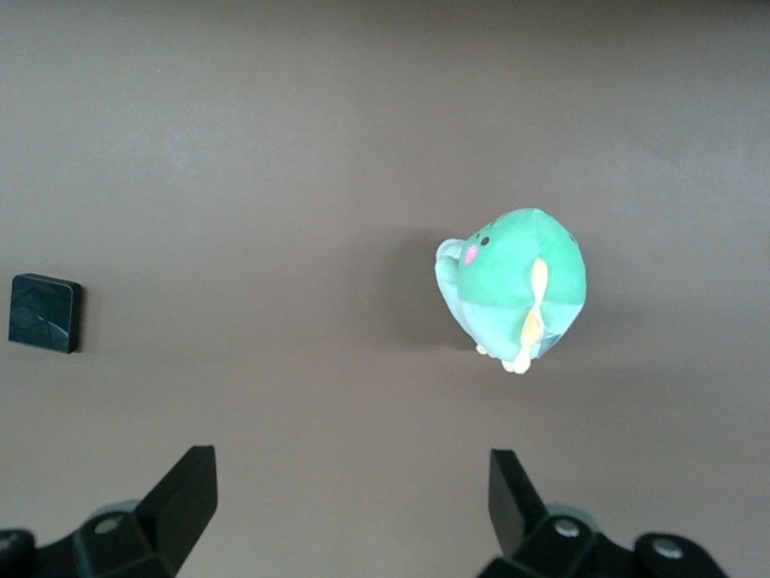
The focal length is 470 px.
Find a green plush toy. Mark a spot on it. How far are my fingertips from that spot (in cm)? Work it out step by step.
Where the fingertips would meet: at (357, 460), depth ≈ 16.4 cm
Green plush toy: at (511, 282), depth ≈ 35.2 cm
Ahead = object depth − fingertip depth = 35.2 − 16.4 = 18.8 cm
Right of the fingertips ≈ 10.4 cm
Down from the fingertips ≈ -6.6 cm
Distance = √(ahead² + right² + down²) = √(18.8² + 10.4² + (-6.6)²) = 22.5 cm
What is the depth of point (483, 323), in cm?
37.4
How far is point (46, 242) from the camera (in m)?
0.539
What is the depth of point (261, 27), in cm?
49.3
